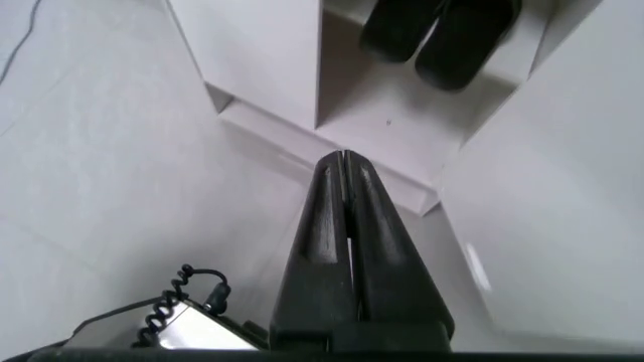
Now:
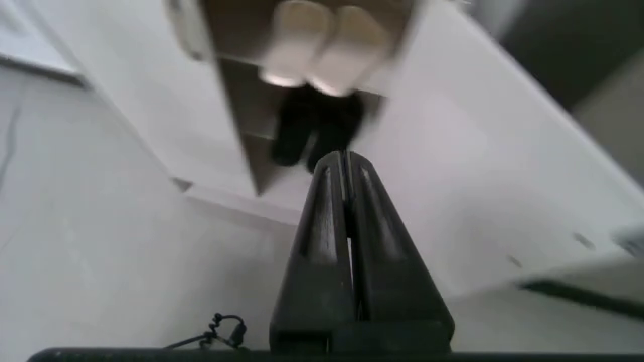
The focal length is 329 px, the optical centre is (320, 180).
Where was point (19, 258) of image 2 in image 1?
[15, 155]
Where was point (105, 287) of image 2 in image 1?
[101, 206]
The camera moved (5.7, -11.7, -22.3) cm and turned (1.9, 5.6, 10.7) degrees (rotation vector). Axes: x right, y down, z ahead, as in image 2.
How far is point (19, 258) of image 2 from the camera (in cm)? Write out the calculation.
Same point in image 1: (15, 155)
Lens distortion: small
With the camera's turn undone = (15, 155) rotated by (-1.9, -5.6, -10.7) degrees = (-49, 230)
Parallax in x = -49 - 19 = -68 px
Pixels from centre = -49 - 320 = -369 px
Depth = (focal length * move right - pixels from centre * move ahead) / parallax = (329 * 5.7 - (-369) * (-22.3)) / (-68) = (1875.3 - 8228.7) / (-68) = -6353.4 / (-68) = 93.4 cm
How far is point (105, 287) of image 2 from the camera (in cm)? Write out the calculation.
Same point in image 1: (101, 206)
Lens distortion: small
With the camera's turn undone = (101, 206) rotated by (-1.9, -5.6, -10.7) degrees = (61, 266)
Parallax in x = 61 - 105 = -44 px
Pixels from centre = 61 - 320 = -259 px
Depth = (focal length * move right - pixels from centre * move ahead) / parallax = (329 * 5.7 - (-259) * (-22.3)) / (-44) = (1875.3 - 5775.7) / (-44) = -3900.4 / (-44) = 88.6 cm
